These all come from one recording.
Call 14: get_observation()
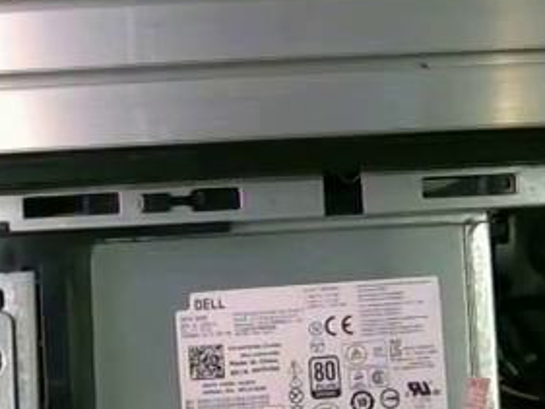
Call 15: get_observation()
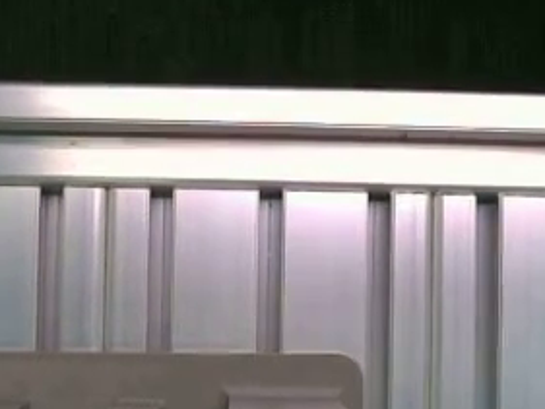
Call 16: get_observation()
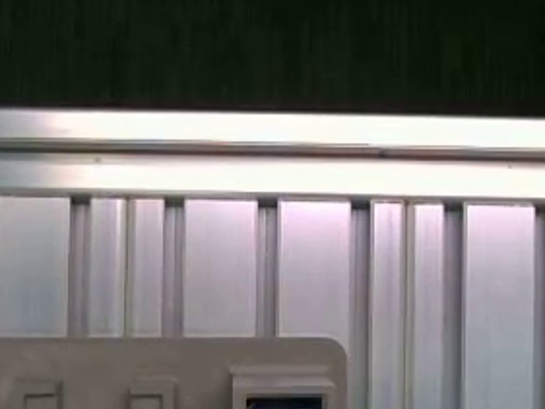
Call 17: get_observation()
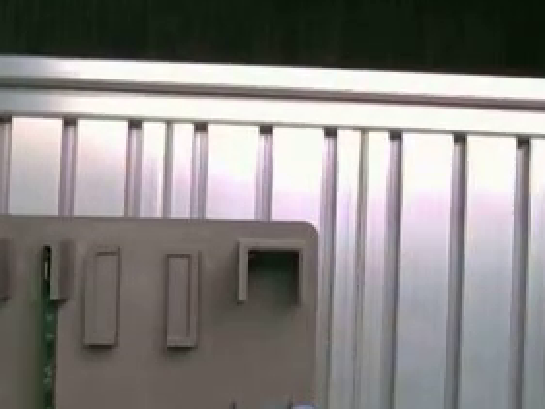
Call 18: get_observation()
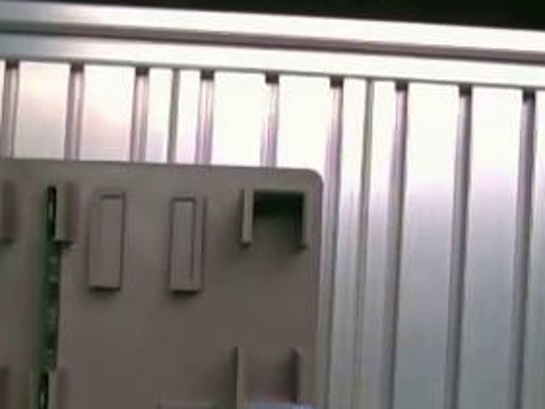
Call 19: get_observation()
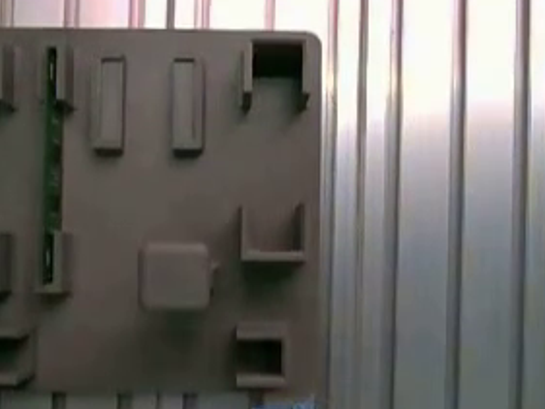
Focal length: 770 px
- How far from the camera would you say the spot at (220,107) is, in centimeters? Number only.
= 46.2
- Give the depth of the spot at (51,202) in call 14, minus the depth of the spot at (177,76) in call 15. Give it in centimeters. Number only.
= -90.1
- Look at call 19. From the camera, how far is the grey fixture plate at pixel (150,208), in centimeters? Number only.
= 45.5
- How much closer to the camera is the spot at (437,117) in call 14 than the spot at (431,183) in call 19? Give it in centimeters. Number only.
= 8.2
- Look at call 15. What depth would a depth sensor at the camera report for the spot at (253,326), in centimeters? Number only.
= 27.3
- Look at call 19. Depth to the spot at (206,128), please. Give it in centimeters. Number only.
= 46.0
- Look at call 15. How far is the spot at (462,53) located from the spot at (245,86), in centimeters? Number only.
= 31.8
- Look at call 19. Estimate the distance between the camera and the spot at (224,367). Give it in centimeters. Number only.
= 45.1
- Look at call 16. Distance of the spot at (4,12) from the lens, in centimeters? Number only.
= 116.3
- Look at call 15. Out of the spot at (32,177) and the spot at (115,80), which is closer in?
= spot at (32,177)
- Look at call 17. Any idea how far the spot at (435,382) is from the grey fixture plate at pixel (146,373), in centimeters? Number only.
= 17.5
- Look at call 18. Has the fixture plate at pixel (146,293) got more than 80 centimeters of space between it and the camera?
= no
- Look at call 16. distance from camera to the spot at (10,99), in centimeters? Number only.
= 115.4
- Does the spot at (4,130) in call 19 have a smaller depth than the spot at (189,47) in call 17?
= yes
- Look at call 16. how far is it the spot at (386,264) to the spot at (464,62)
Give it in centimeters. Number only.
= 91.7
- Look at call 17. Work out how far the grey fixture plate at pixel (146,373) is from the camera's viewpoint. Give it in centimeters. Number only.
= 44.5
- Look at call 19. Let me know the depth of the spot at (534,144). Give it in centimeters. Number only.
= 48.0
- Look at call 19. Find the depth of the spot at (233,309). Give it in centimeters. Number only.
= 45.4
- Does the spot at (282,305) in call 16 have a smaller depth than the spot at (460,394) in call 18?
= yes
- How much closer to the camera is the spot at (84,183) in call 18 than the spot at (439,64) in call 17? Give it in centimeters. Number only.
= 84.5
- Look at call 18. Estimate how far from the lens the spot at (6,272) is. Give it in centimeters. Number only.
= 44.7
